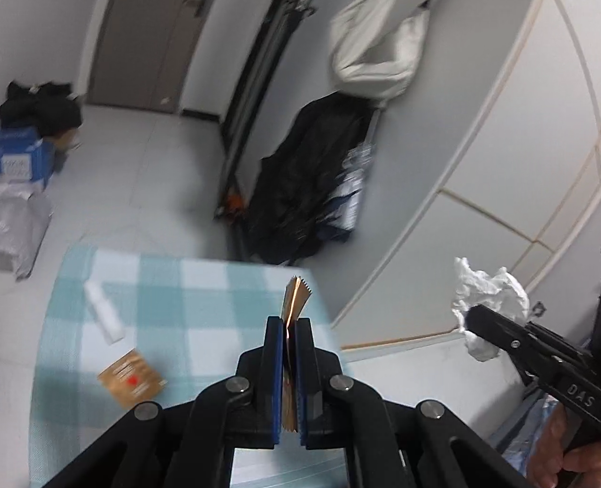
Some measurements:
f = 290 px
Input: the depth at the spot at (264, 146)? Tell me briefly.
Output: Estimated at 1222 mm.
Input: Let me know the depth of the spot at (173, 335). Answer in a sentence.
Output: The spot at (173, 335) sits about 357 mm away.
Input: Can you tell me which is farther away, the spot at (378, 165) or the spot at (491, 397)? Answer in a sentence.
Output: It would be the spot at (491, 397).
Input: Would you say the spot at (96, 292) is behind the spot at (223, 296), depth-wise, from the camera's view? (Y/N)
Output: N
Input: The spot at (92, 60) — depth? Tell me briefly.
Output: About 1554 mm.
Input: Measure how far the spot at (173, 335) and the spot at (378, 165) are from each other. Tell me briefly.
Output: Just about 536 mm.
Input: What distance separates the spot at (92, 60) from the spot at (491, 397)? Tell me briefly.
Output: approx 3584 mm
